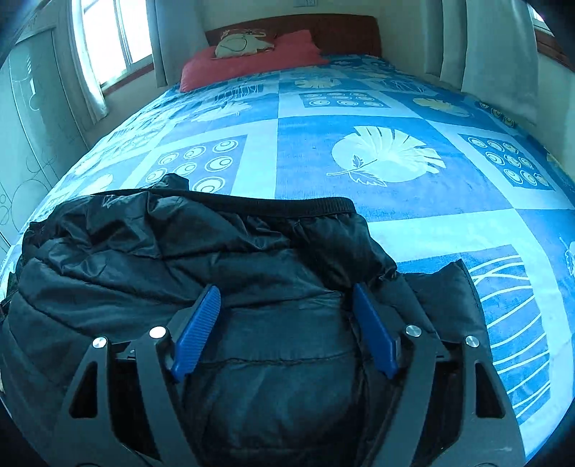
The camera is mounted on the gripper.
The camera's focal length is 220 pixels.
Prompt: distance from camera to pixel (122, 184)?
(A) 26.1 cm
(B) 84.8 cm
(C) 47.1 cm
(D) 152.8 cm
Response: (A) 26.1 cm

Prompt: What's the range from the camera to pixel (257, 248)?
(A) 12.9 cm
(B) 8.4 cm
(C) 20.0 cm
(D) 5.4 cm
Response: (A) 12.9 cm

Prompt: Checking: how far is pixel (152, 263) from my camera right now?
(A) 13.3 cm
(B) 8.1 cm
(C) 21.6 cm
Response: (A) 13.3 cm

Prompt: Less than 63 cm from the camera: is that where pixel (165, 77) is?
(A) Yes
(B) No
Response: (B) No

